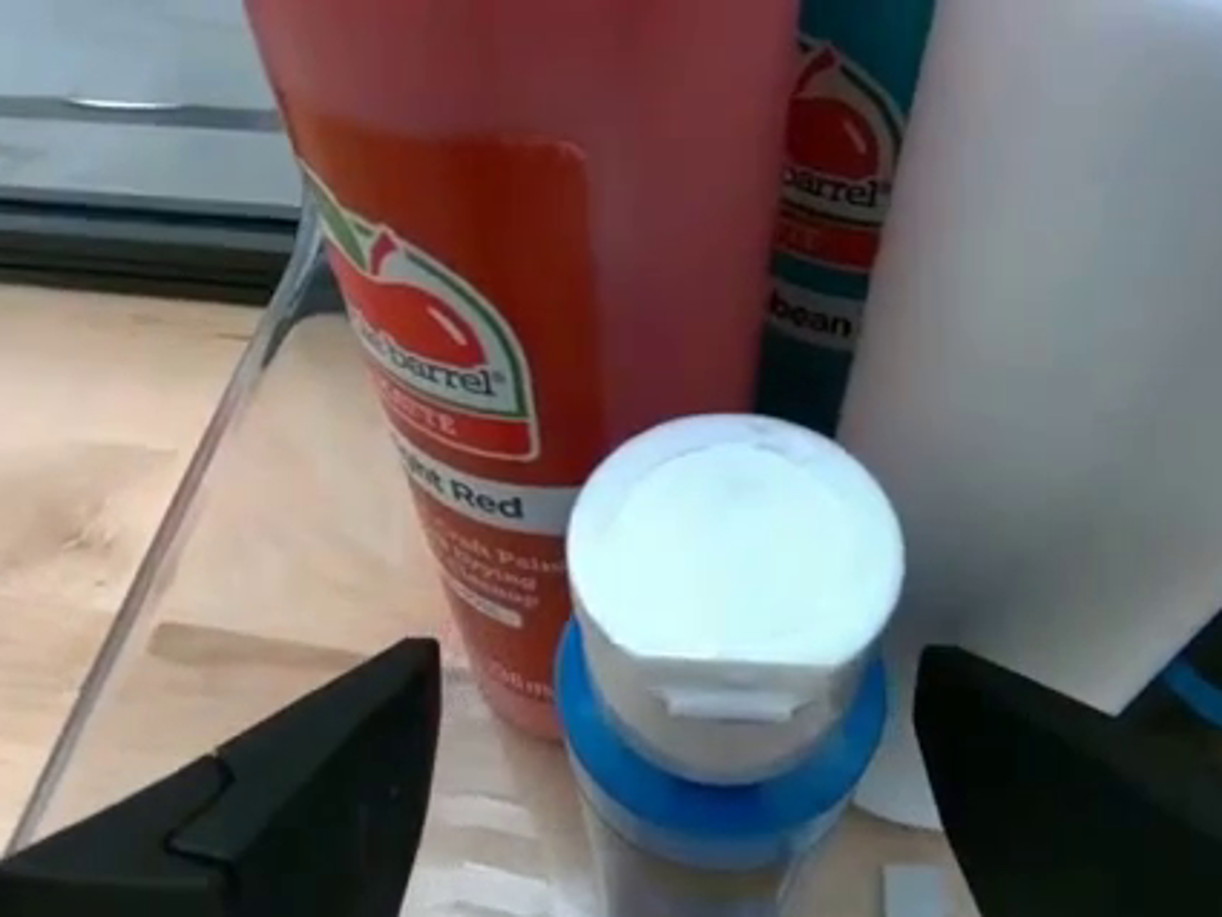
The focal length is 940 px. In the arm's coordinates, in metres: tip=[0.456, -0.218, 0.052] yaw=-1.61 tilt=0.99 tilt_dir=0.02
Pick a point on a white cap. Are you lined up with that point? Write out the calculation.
White cap: at (731, 662)
Where the gripper would land if lowered vertically: (683, 680)
Offset right in the image ≈ 0.004 m
Offset up in the image ≈ -0.016 m
Image right, in the arm's axes = (cos(yaw), sin(yaw)) = (cos(-1.61), sin(-1.61)) = (-0.039, -0.999)
Image up, in the arm's axes = (-sin(yaw), cos(yaw)) = (0.999, -0.039)
Move = offset right × image right + offset up × image up = 0.004 × (-0.039, -0.999) + (-0.016) × (0.999, -0.039) = (-0.016, -0.003) m
Goal = tip + move = (0.456, -0.218) + (-0.016, -0.003) = (0.440, -0.221) m
Length of the move = √((-0.016)² + (-0.003)²) = 0.016 m
Lined up (within 0.02 m)? 0.016 < 0.02, so yes
